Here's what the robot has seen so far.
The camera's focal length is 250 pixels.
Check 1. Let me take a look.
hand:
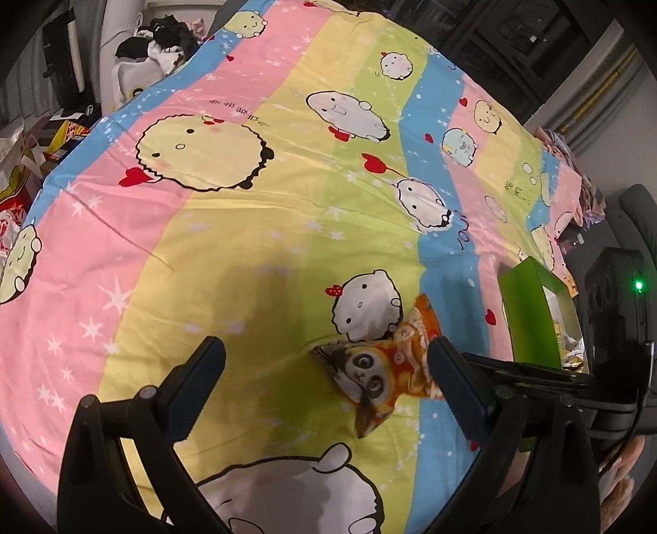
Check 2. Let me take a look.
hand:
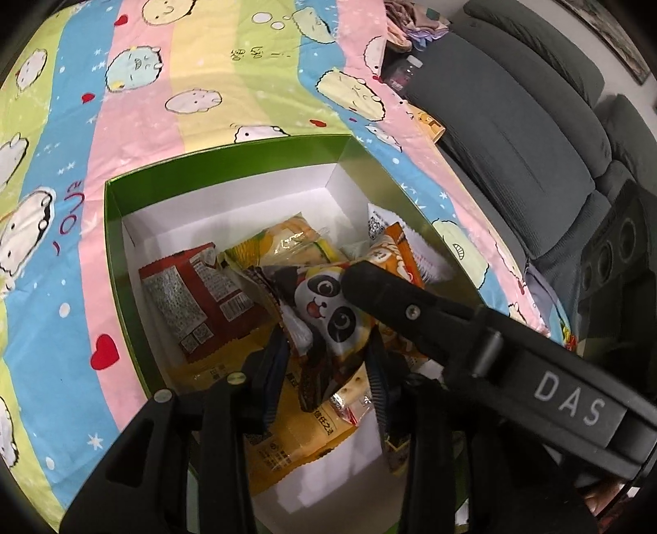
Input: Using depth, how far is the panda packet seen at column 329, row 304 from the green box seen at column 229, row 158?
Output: 123 mm.
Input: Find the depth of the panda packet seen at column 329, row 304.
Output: 105 mm.
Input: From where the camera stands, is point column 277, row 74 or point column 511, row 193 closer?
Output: Point column 277, row 74.
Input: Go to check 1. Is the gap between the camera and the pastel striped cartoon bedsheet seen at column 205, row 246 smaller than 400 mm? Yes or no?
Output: Yes.
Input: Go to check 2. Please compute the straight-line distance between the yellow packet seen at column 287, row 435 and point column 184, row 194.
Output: 167 mm.
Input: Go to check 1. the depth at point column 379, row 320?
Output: 208 mm.
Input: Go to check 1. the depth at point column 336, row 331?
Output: 187 mm.
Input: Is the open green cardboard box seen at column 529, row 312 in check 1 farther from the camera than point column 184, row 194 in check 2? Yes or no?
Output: Yes.
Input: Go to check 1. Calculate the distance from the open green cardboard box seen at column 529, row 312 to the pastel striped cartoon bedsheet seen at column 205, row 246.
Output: 378 mm.
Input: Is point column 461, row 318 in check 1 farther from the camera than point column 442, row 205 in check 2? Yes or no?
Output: No.
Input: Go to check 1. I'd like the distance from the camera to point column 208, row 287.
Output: 163 mm.
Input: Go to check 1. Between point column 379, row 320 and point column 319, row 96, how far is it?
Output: 395 mm.
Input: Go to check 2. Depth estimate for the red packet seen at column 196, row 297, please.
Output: 140 mm.
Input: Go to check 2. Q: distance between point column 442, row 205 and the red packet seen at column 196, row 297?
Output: 364 mm.
